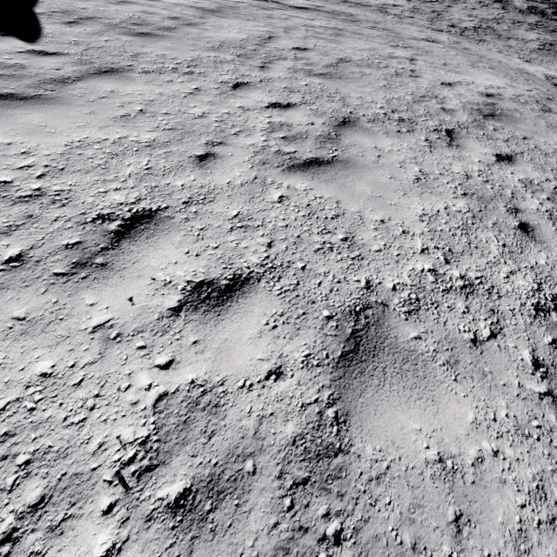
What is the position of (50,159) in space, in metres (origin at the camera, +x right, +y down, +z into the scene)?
(-2.37, -1.24, 2.91)

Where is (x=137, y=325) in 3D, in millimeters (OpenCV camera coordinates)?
(-951, 321, 1884)

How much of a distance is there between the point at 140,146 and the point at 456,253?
379 cm

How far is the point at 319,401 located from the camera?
1747mm

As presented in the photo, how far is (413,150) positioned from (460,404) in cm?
408

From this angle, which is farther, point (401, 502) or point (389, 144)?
point (389, 144)

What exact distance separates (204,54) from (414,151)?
499 centimetres

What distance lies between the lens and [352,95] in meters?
5.78

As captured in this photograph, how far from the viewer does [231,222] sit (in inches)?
106

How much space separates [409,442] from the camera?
66.2 inches

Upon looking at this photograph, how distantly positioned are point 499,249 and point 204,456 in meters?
3.58

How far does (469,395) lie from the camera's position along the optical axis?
6.40 ft

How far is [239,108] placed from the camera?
4508 mm

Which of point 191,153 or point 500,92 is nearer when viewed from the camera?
point 191,153

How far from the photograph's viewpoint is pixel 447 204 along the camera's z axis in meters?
3.61

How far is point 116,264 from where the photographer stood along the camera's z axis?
2.18 meters

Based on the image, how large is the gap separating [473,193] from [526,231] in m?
0.82

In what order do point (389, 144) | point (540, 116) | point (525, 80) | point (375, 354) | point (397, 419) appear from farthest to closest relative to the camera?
point (525, 80) > point (540, 116) > point (389, 144) > point (375, 354) > point (397, 419)

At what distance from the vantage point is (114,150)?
3.20m

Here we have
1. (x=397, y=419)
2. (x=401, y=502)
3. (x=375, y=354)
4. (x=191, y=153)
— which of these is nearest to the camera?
(x=401, y=502)

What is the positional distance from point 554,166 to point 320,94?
460 cm

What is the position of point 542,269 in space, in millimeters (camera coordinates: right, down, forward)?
(2895, -100, 3053)

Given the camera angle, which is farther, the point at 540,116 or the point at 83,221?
the point at 540,116
